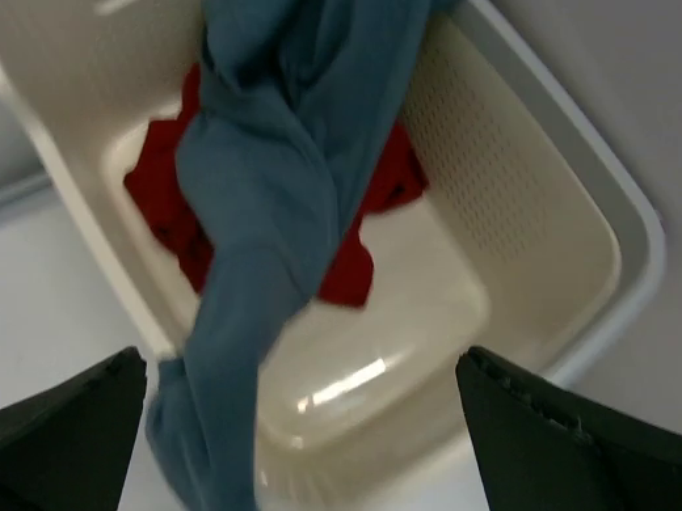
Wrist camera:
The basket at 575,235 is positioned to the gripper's right.
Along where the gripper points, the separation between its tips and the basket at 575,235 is 15.6 centimeters.
